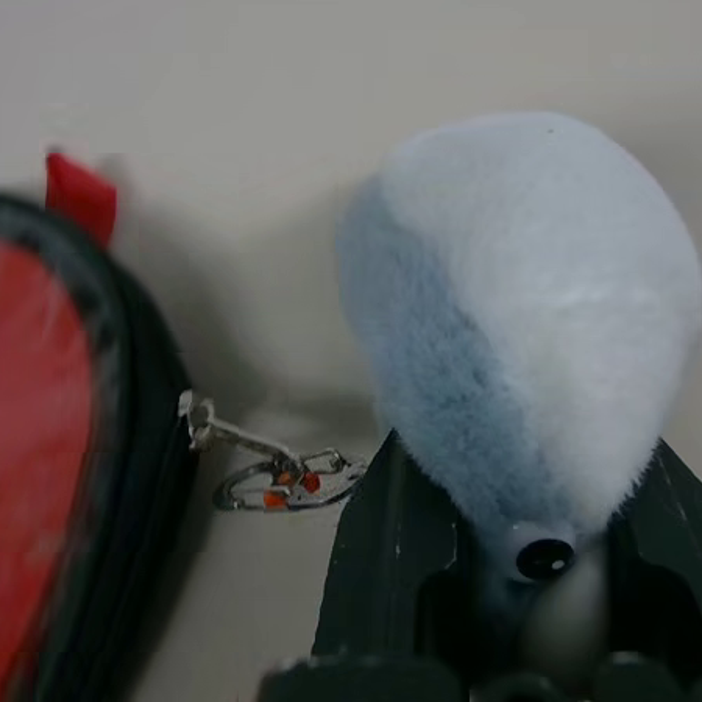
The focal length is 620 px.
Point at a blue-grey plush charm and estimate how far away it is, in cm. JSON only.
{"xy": [520, 273], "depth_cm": 6.4}
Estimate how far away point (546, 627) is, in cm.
6.7
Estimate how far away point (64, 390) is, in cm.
12.4
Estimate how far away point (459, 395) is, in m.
0.064
